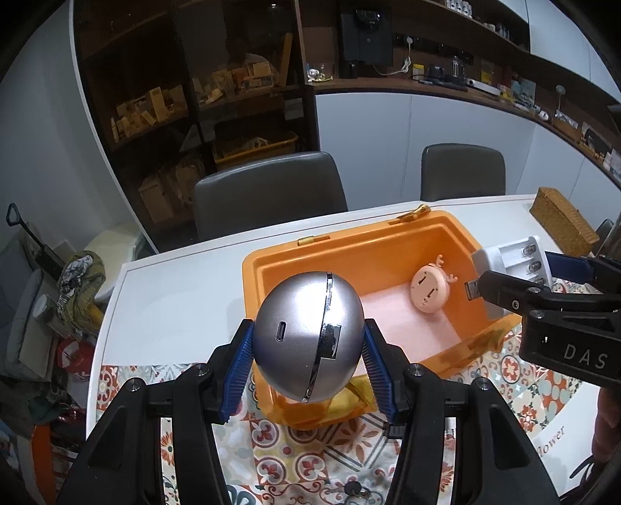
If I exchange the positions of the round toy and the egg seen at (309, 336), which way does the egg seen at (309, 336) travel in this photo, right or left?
right

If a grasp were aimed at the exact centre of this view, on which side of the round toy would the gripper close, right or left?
left

